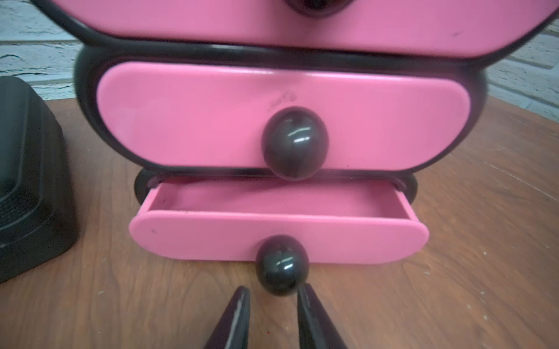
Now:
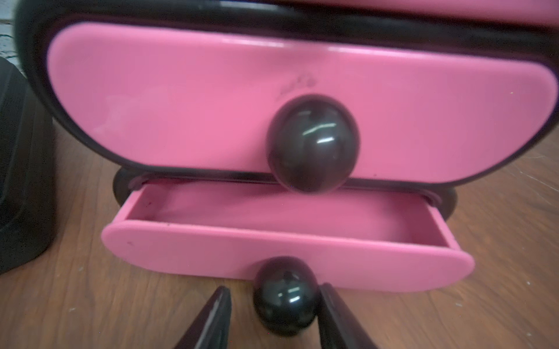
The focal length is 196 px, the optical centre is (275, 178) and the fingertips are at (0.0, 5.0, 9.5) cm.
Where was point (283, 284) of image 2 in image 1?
[280, 255]
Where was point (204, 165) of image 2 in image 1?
[212, 163]
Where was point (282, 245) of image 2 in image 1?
[278, 225]
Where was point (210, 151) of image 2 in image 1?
[217, 152]
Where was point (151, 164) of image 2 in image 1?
[169, 165]
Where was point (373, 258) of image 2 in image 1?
[350, 233]
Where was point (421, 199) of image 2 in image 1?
[390, 186]
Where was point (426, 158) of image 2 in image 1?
[384, 151]
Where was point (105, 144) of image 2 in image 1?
[133, 149]
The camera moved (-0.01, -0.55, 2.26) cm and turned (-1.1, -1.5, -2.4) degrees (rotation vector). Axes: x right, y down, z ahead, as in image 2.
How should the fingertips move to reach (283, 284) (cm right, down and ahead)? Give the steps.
In image 1: (280, 255)
Lens distortion: small
With the camera's turn undone = (280, 255) rotated by (1.1, 1.5, 2.4) degrees = (282, 251)
Parallax in y = 251 - 284 = -33 px
Pixels from centre = 251 - 178 = 73 px
Depth = (focal length · move down - pixels from centre · move ahead) / parallax = (196 · (-0.55) - 73 · 2.26) / (-33) = (-107.8 - 164.98) / (-33) = -272.78 / (-33) = 8.3 cm
Right of the camera ≈ 0.3 cm
Down from the camera ≈ 4.2 cm
Offset = (right, down, depth) - fingertips = (0.3, 4.2, 8.3) - (0.0, 5.0, 9.5) = (0.3, -0.8, -1.2) cm
Between the fingers? maybe
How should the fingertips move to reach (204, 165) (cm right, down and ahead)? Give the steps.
In image 1: (212, 163)
Lens distortion: small
With the camera's turn undone = (212, 163) rotated by (1.1, 1.5, 2.4) degrees = (218, 157)
Parallax in x = 218 - 204 = 14 px
Pixels from centre = 218 - 275 = -57 px
Depth = (focal length · move right - pixels from centre · move ahead) / parallax = (196 · (-0.01) - (-57) · 2.26) / 14 = (-1.96 - (-128.82)) / 14 = 126.86 / 14 = 9.1 cm
Right of the camera = (x - centre x) · depth / focal length = (204 - 275) · 9.1 / 196 = -3.3 cm
Down from the camera = (y - centre y) · depth / focal length = (165 - 178) · 9.1 / 196 = -0.6 cm
Offset = (right, down, depth) - fingertips = (-3.3, -0.6, 9.1) - (0.0, 5.0, 9.5) = (-3.3, -5.6, -0.4) cm
Between the fingers? no
